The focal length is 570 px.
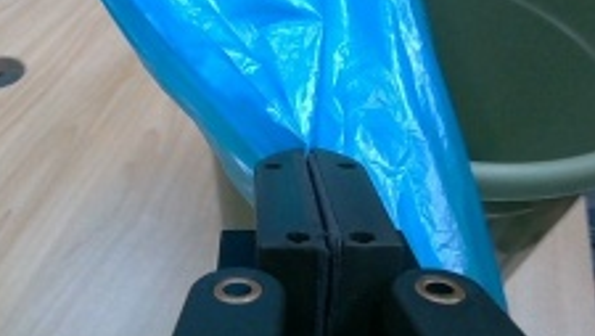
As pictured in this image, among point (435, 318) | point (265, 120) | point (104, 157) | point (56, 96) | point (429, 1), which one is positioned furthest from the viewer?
point (56, 96)

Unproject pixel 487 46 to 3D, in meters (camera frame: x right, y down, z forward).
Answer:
(0.111, -0.071, 0.349)

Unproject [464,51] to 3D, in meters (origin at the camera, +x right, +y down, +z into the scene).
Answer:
(0.100, -0.070, 0.357)

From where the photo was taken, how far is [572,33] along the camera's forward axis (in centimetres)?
31.2

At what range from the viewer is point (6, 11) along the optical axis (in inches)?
22.62

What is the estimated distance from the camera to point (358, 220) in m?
0.087

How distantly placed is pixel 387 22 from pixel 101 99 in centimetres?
38.2

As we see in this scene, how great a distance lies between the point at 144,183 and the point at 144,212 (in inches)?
1.13

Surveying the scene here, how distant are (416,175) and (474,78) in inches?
9.26

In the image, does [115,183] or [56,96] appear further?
[56,96]

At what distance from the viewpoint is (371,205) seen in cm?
9.2

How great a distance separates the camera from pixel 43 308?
0.346 metres

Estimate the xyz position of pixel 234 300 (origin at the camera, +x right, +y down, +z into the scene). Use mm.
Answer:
(-8, 16, 70)

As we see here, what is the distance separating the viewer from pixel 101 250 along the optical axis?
38.1cm

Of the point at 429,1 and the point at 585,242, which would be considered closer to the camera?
the point at 429,1

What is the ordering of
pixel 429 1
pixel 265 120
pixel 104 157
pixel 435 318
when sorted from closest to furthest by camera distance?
pixel 435 318 → pixel 265 120 → pixel 429 1 → pixel 104 157

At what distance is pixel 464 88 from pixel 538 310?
155 mm

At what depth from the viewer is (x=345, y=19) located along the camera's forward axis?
164 mm

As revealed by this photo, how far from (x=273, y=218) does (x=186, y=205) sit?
0.341 m

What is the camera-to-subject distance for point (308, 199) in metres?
0.095

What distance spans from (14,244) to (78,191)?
0.060 metres

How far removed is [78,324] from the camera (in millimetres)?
341
